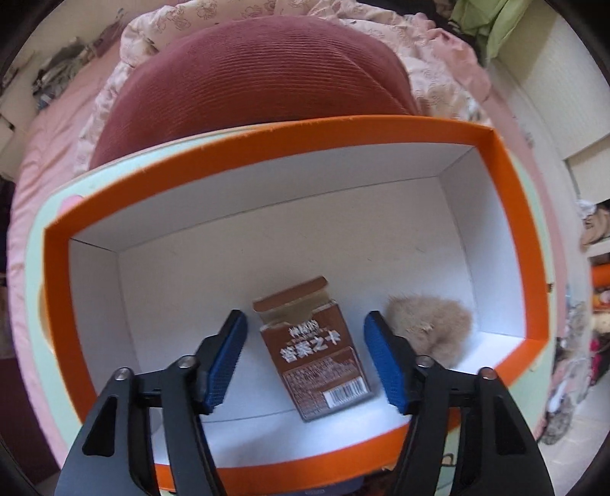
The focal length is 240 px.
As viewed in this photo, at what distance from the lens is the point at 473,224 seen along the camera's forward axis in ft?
0.389

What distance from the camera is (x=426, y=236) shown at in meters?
0.133

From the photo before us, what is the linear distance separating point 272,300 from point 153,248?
8.0 cm

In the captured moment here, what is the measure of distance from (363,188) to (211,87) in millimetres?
127

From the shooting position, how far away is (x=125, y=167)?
0.131 meters

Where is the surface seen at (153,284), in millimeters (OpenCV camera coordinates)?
(-89, 16, 118)

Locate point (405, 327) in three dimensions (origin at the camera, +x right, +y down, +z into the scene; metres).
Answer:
(0.057, 0.039, 0.117)

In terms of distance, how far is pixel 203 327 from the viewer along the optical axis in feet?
0.385

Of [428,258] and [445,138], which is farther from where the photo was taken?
[428,258]

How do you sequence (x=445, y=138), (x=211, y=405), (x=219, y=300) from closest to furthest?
(x=211, y=405)
(x=445, y=138)
(x=219, y=300)

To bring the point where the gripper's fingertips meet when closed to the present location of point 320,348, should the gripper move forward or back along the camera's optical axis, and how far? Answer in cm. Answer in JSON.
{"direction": "back", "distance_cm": 2.8}

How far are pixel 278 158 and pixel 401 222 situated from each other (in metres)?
0.085

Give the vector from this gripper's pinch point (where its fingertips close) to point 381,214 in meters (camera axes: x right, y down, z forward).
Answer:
(0.047, -0.060, 0.002)

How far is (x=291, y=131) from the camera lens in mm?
73

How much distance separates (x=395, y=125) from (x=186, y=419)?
12.2cm

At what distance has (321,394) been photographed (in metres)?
0.100

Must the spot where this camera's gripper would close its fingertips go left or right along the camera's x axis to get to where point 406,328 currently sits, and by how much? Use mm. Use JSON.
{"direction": "right", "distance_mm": 58}

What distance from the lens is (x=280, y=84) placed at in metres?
0.128

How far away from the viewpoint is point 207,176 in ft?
0.274

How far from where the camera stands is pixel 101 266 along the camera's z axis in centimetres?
10.1

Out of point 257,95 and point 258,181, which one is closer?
point 258,181

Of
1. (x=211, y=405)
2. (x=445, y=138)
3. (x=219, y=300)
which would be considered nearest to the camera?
(x=211, y=405)

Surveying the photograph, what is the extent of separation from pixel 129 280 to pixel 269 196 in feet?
0.334

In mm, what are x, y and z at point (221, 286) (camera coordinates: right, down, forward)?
(-44, 16, 121)

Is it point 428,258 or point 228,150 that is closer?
point 228,150

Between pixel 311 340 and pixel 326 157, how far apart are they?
0.267 ft

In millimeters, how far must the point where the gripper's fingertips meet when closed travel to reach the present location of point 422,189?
113
